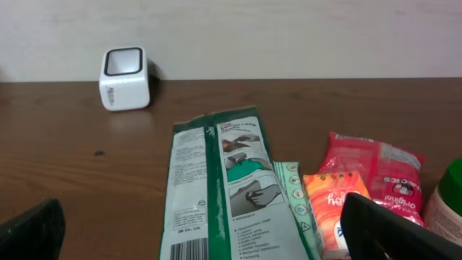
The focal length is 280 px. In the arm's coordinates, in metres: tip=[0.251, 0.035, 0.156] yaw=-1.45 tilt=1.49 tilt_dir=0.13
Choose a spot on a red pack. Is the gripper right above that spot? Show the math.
Red pack: at (388, 166)
Going straight down, the gripper lands: below the picture
Error right in the picture: about 0.192 m
Error up in the picture: about 0.166 m
Picture right, in the arm's axes = (cos(yaw), sin(yaw)) = (cos(-1.45), sin(-1.45)) = (0.121, -0.993)
Picture up, in the arm's axes = (-sin(yaw), cos(yaw)) = (0.993, 0.121)
Move = error right * picture right + error up * picture up = 0.192 * (0.121, -0.993) + 0.166 * (0.993, 0.121) = (0.188, -0.171) m
Target = tip + move = (0.251, 0.035) + (0.188, -0.171) = (0.439, -0.136) m
Distance to move = sqrt(0.188^2 + (-0.171)^2) = 0.254 m
Lined up (within 0.02 m)? 0.254 >= 0.02, so no
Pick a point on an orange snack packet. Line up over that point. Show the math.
Orange snack packet: at (328, 186)
Going straight down, the gripper lands: below the picture
Error right in the picture: about 0.111 m
Error up in the picture: about 0.129 m
Picture right, in the arm's axes = (cos(yaw), sin(yaw)) = (cos(-1.45), sin(-1.45)) = (0.121, -0.993)
Picture up, in the arm's axes = (-sin(yaw), cos(yaw)) = (0.993, 0.121)
Move = error right * picture right + error up * picture up = 0.111 * (0.121, -0.993) + 0.129 * (0.993, 0.121) = (0.142, -0.095) m
Target = tip + move = (0.251, 0.035) + (0.142, -0.095) = (0.393, -0.060) m
Distance to move = sqrt(0.142^2 + (-0.095)^2) = 0.171 m
Lined up to begin with (within 0.02 m)? 0.171 >= 0.02, so no
